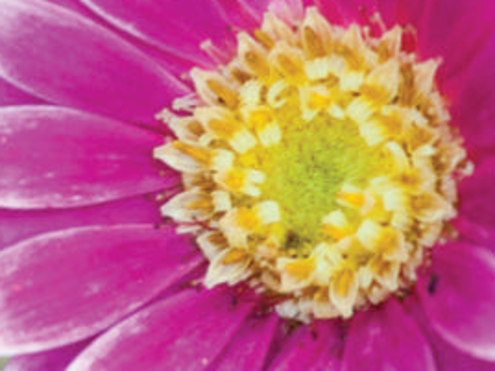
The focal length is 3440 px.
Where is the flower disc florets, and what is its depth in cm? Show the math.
Pixel: (314, 165)
Edges: (281, 19), (348, 318)
Size in pixels = √((348 - 281)² + (318 - 19)²) = 306 px
Real size ≈ 2.0 cm
Distance = focal length · real size / size in pixels = 3440 · 2.0 / 306 = 22.5 cm
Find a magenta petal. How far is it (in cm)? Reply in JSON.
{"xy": [56, 290], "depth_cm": 22.1}
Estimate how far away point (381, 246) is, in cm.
22.4
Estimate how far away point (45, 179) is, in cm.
22.3
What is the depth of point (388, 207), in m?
0.226
